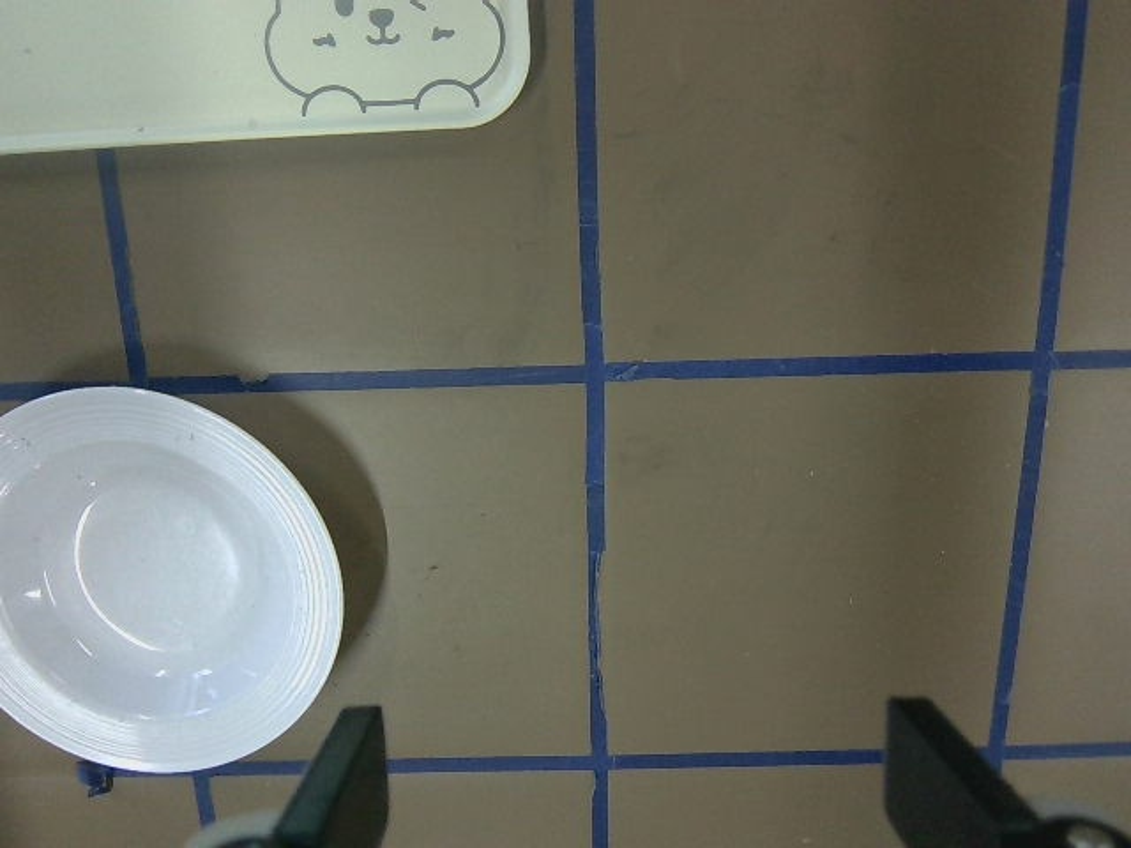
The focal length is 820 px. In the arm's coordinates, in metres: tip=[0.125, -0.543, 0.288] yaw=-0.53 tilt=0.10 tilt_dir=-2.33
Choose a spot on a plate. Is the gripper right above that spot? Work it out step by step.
Plate: at (151, 576)
Going straight down, the gripper lands at: (604, 433)
Error right in the image ≈ -0.256 m
Error up in the image ≈ -0.079 m
Image right, in the arm's axes = (cos(yaw), sin(yaw)) = (cos(-0.53), sin(-0.53)) = (0.863, -0.506)
Image up, in the arm's axes = (-sin(yaw), cos(yaw)) = (0.506, 0.863)
Move = error right * image right + error up * image up = -0.256 * (0.863, -0.506) + (-0.079) * (0.506, 0.863) = (-0.261, 0.061) m
Target = tip + move = (0.125, -0.543) + (-0.261, 0.061) = (-0.136, -0.482) m
Length of the move = sqrt((-0.261)^2 + 0.061^2) = 0.268 m
Lined up (within 0.02 m)? 0.268 >= 0.02, so no
